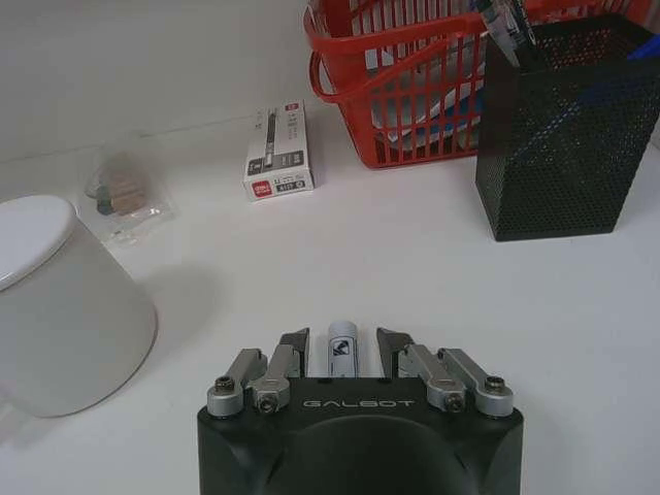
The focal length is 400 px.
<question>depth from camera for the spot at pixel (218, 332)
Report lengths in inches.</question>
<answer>~10.0 inches</answer>
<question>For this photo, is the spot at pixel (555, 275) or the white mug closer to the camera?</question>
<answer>the white mug</answer>
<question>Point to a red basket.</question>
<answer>(408, 97)</answer>
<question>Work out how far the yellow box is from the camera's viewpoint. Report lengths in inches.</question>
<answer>no yellow box visible</answer>
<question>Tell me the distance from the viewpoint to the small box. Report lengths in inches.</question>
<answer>~14.2 inches</answer>
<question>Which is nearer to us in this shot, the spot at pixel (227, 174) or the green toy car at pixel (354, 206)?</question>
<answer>not found</answer>
